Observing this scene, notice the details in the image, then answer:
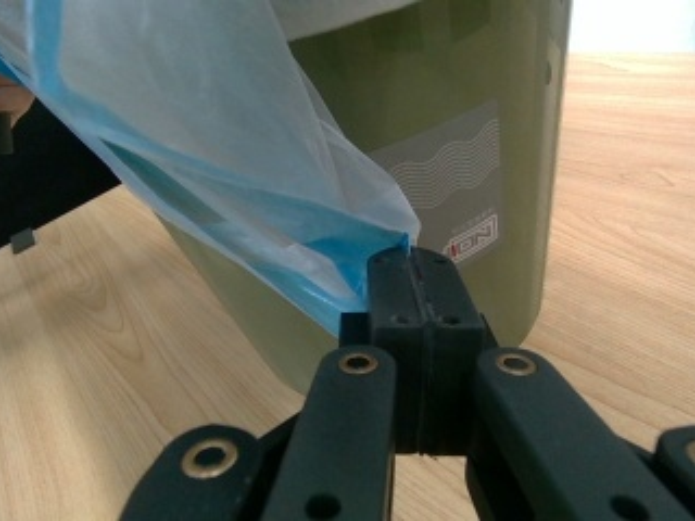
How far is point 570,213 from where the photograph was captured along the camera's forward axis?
0.28m

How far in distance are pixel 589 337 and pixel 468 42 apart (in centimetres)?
14.8

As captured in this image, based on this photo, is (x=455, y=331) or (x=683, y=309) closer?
(x=455, y=331)

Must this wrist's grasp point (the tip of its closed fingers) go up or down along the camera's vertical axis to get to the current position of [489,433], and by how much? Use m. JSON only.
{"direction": "down", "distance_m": 0.019}

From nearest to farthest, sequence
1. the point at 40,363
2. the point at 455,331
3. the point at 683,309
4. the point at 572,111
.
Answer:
the point at 455,331
the point at 683,309
the point at 40,363
the point at 572,111

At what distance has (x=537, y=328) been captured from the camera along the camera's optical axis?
0.721ft

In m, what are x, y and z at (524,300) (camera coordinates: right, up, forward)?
(0.077, -0.017, 0.202)

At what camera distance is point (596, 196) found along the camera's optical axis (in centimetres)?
28.5

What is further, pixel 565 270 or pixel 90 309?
pixel 90 309

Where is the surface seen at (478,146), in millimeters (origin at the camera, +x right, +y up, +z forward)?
(40, 35, 142)

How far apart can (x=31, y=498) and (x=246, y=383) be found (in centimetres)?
11.0

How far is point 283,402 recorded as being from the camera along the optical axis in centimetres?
22.8

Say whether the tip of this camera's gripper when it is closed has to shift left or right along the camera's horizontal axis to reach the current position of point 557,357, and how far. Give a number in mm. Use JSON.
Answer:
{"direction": "right", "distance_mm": 79}

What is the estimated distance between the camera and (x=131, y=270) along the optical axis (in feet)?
1.23

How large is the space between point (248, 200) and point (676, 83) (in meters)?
0.41

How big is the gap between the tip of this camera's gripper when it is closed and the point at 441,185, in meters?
0.05

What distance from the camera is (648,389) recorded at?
182mm

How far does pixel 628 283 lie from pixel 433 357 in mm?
193

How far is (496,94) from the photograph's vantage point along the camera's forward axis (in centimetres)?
13.5

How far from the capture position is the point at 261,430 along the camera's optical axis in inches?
8.62

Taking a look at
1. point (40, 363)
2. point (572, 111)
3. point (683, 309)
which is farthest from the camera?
point (572, 111)

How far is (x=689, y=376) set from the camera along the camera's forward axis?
18.1 cm

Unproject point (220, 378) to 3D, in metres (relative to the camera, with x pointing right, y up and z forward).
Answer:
(-0.067, -0.063, 0.253)

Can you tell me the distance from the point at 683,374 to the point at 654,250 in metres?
0.08

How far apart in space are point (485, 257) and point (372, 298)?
93 mm

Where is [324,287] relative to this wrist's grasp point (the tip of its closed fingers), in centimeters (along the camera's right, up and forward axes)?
(-1.9, -0.1, 1.3)

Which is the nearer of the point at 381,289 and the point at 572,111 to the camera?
the point at 381,289
